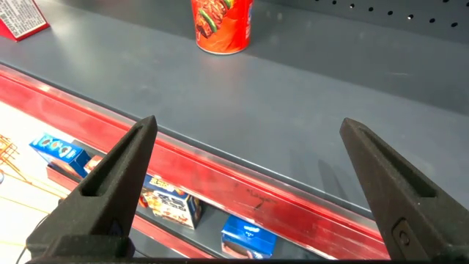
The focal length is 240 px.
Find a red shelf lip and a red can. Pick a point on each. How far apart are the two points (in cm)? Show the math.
Red shelf lip: at (330, 230), depth ~ 15.8 cm
Red can: at (222, 15), depth ~ 23.6 cm
Offset across the image ~ 19.4 cm
Depth offset = 23.6 - 15.8 = 7.8 cm
Total distance = sqrt(offset across the image**2 + depth offset**2) = sqrt(19.4**2 + 7.8**2) = 20.9 cm
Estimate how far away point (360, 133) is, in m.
0.106
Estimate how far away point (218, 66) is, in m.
0.244
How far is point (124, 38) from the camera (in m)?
0.270
